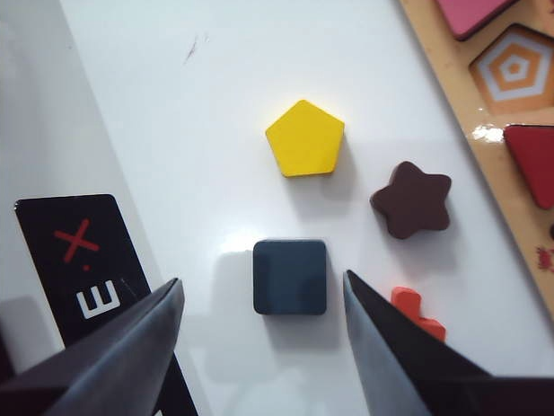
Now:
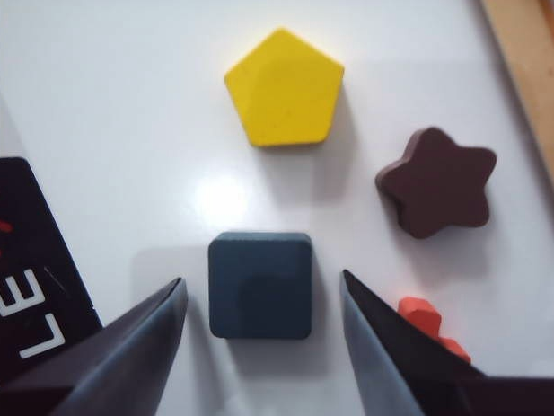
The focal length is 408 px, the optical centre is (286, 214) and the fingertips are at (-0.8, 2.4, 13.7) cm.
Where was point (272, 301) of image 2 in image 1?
[298, 284]
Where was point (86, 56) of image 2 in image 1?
[171, 119]
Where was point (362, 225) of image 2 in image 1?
[361, 232]
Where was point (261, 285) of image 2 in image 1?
[290, 273]
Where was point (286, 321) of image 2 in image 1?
[308, 298]
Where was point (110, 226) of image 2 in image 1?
[184, 238]
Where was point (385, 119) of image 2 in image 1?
[375, 157]
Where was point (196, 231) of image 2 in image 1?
[246, 240]
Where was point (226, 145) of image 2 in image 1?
[267, 178]
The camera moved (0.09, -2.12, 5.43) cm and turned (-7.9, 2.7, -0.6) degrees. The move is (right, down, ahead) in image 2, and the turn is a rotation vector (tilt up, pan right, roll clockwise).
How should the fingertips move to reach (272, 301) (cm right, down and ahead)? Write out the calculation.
Match in image 1: (298, 284)
Lens distortion: small
With the camera's turn undone = (298, 284) rotated by (7.9, -2.7, 0.6) degrees = (278, 227)
Shift in y = 227 - 301 = -74 px
Pixels from centre = 227 - 214 = 13 px
Depth = (focal length · move down - pixels from centre · move ahead) / shift = (408 · (-2.12) - 13 · 5.43) / (-74) = (-864.96 - 70.59) / (-74) = -935.55 / (-74) = 12.6 cm
Right of the camera = (x - centre x) · depth / focal length = (272 - 286) · 12.6 / 408 = -0.4 cm
Down from the camera = (y - centre y) · depth / focal length = (301 - 214) · 12.6 / 408 = 2.7 cm
Offset = (right, down, depth) - fingertips = (-0.4, 2.7, 12.6) - (-0.8, 2.4, 13.7) = (0.4, 0.3, -1.1) cm
Between the fingers? yes
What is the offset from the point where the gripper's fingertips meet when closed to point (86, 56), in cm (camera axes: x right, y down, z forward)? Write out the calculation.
Match in image 1: (171, 119)
Lens distortion: small
With the camera's turn undone = (171, 119) rotated by (7.9, -2.7, 0.6) degrees = (146, 54)
Shift in x = 146 - 86 = 60 px
Pixels from centre = 146 - 286 = -140 px
Depth = (focal length · move right - pixels from centre · move ahead) / shift = (408 · 0.09 - (-140) · 5.43) / 60 = (36.72 - (-760.2)) / 60 = 796.92 / 60 = 13.3 cm
Right of the camera = (x - centre x) · depth / focal length = (86 - 286) · 13.3 / 408 = -6.5 cm
Down from the camera = (y - centre y) · depth / focal length = (56 - 214) · 13.3 / 408 = -5.2 cm
Offset = (right, down, depth) - fingertips = (-6.5, -5.2, 13.3) - (-0.8, 2.4, 13.7) = (-5.7, -7.6, -0.4) cm
Between the fingers? no
